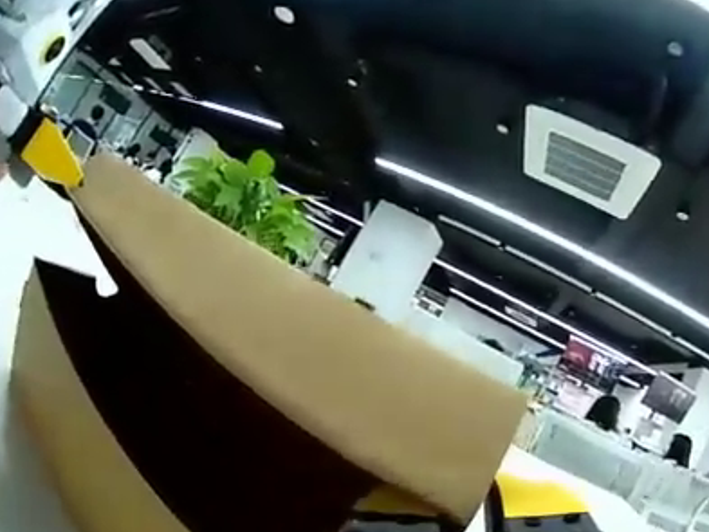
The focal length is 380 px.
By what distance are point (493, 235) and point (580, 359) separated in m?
1.87

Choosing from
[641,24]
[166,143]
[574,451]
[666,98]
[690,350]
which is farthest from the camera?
[166,143]

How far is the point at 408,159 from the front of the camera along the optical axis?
412.3 centimetres

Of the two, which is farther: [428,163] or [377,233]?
[377,233]

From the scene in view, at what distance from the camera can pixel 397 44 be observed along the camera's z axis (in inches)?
100.56

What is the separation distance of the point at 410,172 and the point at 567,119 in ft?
7.99

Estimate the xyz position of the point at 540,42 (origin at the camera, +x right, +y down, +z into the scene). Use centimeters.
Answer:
(99.6, -138.9, 179.5)

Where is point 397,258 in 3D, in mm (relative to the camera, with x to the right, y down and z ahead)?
(537, -89, 4699)

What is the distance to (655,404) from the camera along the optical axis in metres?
2.49

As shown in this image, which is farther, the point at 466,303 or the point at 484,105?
the point at 466,303

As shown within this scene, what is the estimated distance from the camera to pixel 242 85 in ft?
14.68

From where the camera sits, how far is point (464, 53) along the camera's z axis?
226.2 cm

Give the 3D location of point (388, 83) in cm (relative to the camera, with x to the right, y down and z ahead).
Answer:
(21.5, -160.1, 307.1)

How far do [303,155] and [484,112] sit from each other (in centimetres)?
305.4

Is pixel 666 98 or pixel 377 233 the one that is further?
pixel 377 233

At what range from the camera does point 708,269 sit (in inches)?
90.99

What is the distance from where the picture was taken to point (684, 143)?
5.323 feet

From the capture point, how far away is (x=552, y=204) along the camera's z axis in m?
3.22

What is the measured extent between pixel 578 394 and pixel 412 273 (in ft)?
7.90

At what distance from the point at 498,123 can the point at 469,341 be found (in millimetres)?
2193

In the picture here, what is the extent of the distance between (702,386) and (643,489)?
14.885 feet

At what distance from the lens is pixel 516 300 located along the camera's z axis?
416.9 centimetres

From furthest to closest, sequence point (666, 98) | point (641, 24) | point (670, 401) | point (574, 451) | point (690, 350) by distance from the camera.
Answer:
point (690, 350) → point (670, 401) → point (666, 98) → point (641, 24) → point (574, 451)
